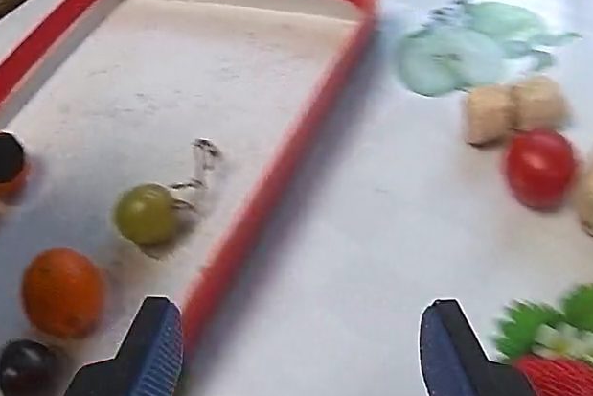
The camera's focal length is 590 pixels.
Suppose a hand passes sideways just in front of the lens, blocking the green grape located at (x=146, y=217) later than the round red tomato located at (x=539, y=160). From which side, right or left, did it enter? right
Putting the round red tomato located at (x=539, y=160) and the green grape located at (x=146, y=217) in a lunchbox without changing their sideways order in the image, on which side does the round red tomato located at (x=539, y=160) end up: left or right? right
